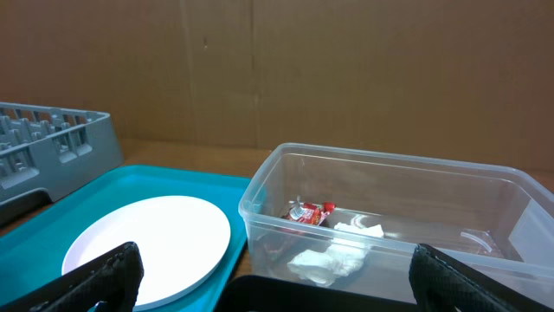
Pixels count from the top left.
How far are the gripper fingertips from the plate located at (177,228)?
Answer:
31.8 centimeters
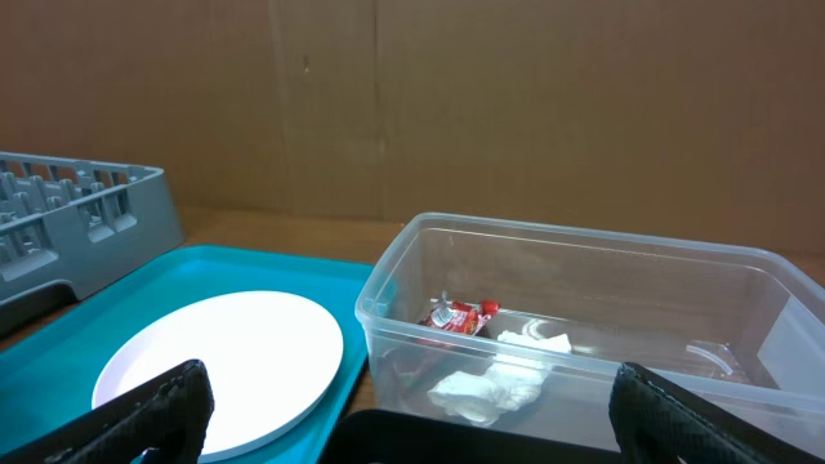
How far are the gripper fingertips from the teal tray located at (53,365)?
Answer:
41.2 centimeters
